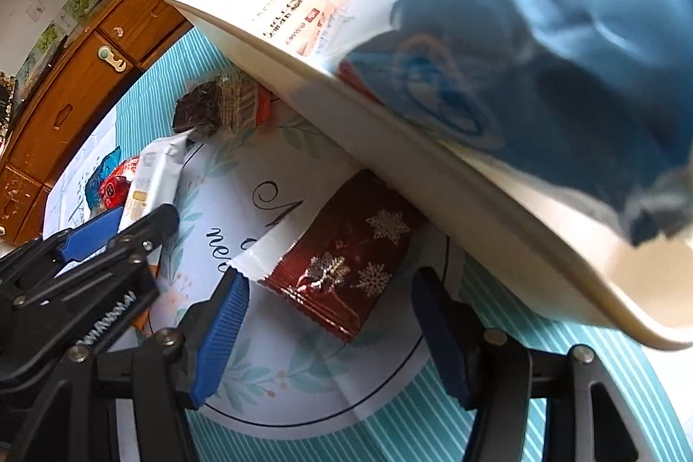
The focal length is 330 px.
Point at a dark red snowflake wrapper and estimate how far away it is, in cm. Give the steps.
Location: (345, 247)
Endpoints: (311, 223), (387, 285)
Span in the image = √((387 - 311)² + (285 - 223)²) = 98 px
Physical span ≈ 3.7 cm
Depth = focal length × physical span / span in the image = 330 × 3.7 / 98 = 12.5 cm
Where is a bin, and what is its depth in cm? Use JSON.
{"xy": [435, 162], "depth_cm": 5.4}
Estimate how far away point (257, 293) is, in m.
0.154
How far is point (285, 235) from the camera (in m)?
0.159
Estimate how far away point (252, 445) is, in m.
0.118
